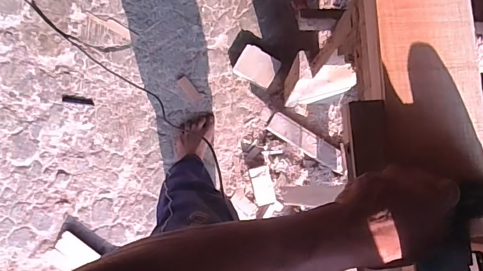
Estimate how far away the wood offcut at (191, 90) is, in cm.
125.3
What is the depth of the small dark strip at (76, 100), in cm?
121.9
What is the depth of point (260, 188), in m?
1.176
